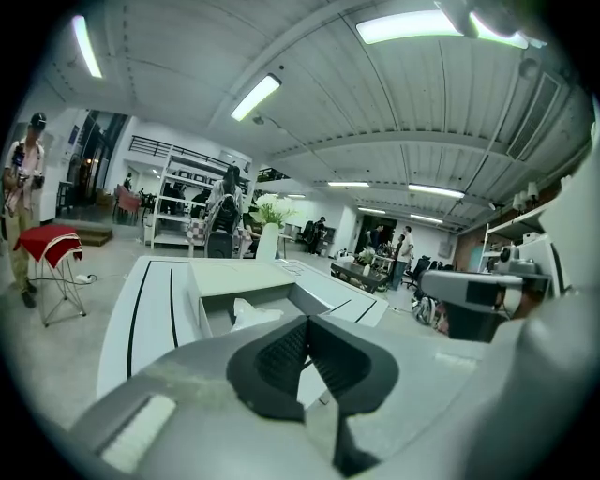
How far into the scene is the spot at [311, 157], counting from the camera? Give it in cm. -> 325.5 cm.
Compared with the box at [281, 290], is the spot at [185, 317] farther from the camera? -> No.
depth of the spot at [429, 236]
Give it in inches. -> 155.8 in.
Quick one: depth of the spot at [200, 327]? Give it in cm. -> 20.0 cm.
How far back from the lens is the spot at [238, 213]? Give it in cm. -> 156.5 cm.
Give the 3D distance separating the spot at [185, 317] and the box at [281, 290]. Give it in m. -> 0.229 m.
